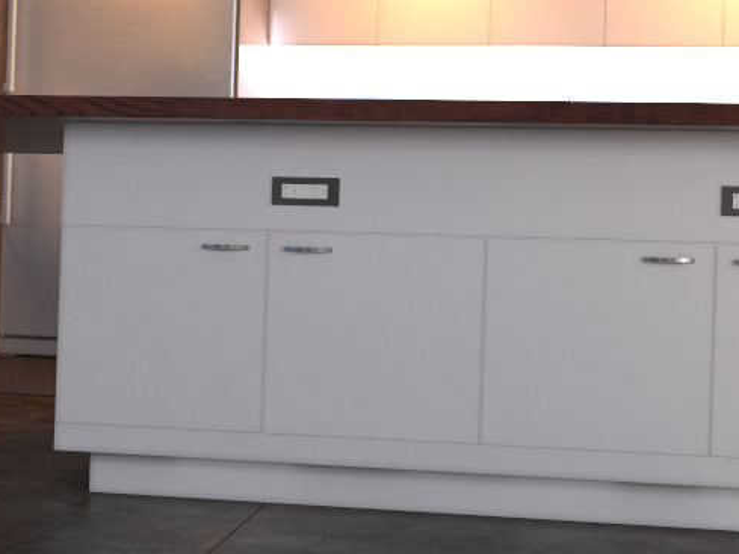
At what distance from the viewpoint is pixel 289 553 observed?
2.69 meters

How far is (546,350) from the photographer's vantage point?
122 inches

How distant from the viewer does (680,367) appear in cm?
306

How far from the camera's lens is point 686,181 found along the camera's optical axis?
3055mm

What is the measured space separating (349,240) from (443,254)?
0.73 feet

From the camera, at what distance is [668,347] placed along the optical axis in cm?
306

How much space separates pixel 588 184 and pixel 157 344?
1089 millimetres

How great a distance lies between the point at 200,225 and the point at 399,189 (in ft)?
1.60

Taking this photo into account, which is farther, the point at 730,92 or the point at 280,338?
the point at 730,92

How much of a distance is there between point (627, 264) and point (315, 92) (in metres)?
3.24

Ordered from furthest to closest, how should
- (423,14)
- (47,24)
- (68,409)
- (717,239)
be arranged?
(423,14)
(47,24)
(68,409)
(717,239)

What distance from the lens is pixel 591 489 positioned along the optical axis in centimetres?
315

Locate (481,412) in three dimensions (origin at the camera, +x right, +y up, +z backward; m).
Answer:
(0.26, -0.32, -3.12)

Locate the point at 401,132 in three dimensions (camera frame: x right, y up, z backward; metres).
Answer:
(0.07, 0.34, -3.14)

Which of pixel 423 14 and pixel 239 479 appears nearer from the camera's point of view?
pixel 239 479

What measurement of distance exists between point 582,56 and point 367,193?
3049mm

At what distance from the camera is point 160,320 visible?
3.22 m

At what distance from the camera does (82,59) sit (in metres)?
5.36

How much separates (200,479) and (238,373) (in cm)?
29

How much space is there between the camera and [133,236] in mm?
3225

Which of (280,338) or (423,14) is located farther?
(423,14)

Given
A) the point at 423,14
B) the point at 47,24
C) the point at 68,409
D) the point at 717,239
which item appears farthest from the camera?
the point at 423,14

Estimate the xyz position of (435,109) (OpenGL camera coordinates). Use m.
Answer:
(0.15, 0.38, -3.01)
